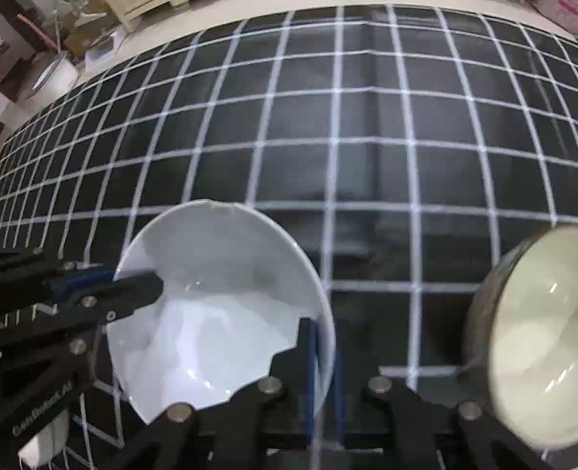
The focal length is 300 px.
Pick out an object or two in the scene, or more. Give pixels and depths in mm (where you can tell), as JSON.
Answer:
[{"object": "white bowl", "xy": [215, 290], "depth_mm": 166}, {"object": "pink bag", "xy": [567, 6]}, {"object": "patterned bowl", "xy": [558, 334]}, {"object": "black grid tablecloth", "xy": [419, 141], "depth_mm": 187}]

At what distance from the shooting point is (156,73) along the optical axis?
28.5 cm

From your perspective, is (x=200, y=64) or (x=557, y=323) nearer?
(x=557, y=323)

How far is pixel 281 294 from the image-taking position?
150 mm

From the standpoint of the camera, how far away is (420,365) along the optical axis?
0.148 metres

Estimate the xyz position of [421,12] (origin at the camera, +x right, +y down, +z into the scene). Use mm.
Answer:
(132, -246, 228)

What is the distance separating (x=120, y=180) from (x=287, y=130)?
16.6 centimetres

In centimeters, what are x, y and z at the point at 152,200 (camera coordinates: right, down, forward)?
(-11.5, -3.0, 22.8)

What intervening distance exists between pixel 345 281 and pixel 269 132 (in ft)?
0.410

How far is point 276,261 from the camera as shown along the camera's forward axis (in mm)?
143

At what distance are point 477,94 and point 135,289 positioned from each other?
0.279 metres

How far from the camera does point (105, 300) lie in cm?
11.6

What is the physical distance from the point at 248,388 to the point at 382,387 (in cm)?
3.9

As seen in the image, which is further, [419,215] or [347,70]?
[347,70]

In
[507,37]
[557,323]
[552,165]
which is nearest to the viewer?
[557,323]

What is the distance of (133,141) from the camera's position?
258 mm

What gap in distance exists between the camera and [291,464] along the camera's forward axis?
147 mm

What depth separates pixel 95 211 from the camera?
0.806 feet
